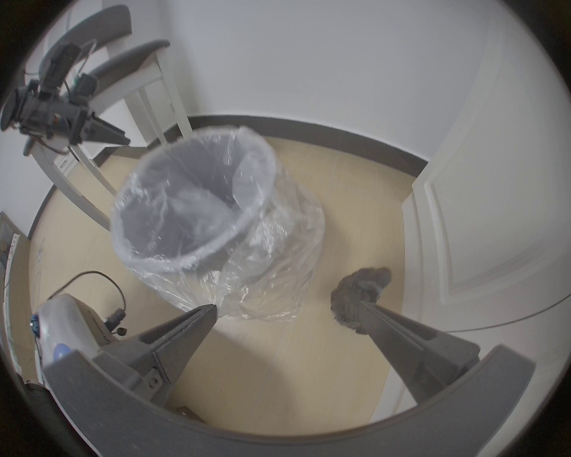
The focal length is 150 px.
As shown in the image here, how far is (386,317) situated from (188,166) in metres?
0.310

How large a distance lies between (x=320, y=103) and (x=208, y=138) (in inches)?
18.17

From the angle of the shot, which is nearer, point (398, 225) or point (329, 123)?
point (398, 225)

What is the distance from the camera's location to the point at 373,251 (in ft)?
1.221

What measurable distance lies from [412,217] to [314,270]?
319 mm

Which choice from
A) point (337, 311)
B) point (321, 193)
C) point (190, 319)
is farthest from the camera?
point (321, 193)

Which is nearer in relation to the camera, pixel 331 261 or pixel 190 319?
pixel 190 319

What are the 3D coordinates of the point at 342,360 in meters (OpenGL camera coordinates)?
(0.117, -0.275, -0.249)

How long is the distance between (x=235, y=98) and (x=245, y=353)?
2.838 feet

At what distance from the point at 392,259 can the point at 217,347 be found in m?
0.474

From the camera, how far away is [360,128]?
47.5 cm

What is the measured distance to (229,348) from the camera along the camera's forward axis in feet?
0.850

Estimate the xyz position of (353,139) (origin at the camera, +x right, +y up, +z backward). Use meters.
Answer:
(0.262, 0.351, -0.520)

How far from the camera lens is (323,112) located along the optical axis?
0.478m

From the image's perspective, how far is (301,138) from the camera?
597mm

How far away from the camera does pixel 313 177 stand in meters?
0.503

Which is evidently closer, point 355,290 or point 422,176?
point 355,290

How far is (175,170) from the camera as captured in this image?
216mm

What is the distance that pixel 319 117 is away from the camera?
1.643ft

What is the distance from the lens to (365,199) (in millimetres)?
459

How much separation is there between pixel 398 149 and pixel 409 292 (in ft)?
1.689

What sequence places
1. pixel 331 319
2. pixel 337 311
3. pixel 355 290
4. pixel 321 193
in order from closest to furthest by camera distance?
pixel 355 290 → pixel 337 311 → pixel 331 319 → pixel 321 193

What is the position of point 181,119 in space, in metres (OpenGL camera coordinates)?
(-0.283, 0.294, -0.307)
